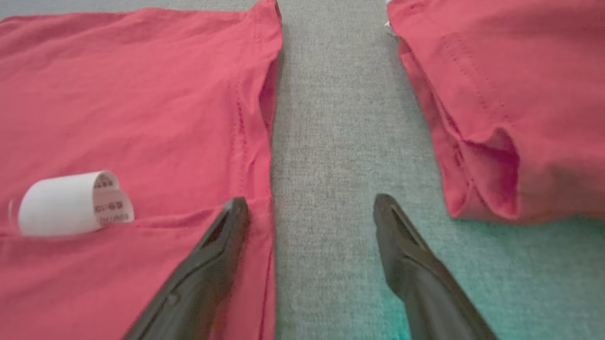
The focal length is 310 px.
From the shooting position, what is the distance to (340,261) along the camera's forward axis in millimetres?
103

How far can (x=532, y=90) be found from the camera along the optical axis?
107mm

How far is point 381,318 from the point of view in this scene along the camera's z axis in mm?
93

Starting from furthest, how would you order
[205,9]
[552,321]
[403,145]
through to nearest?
[205,9] > [403,145] > [552,321]

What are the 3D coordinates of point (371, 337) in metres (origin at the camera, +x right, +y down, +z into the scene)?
(0.020, 0.050, 0.090)

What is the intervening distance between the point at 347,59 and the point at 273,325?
0.139 m

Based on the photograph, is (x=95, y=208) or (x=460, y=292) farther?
(x=95, y=208)

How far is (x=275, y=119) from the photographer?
5.69 inches

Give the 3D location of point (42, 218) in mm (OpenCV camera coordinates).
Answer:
(-86, 16, 101)

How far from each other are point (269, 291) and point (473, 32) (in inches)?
4.91

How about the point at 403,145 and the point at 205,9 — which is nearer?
the point at 403,145

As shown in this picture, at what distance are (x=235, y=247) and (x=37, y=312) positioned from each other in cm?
6.7

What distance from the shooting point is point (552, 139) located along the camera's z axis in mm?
92

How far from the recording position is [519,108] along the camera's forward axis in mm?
103

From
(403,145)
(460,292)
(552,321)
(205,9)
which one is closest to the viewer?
(460,292)

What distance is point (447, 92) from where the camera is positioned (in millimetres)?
117

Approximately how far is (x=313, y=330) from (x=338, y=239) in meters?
0.030

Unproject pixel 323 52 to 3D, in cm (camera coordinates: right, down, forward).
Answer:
(1.2, -6.7, 17.9)

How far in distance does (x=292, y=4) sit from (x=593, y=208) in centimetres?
21.2

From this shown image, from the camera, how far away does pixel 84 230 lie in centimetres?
10.5

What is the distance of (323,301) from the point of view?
0.096 m

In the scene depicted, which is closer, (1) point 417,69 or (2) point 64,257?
(2) point 64,257

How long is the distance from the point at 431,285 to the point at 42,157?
159 millimetres
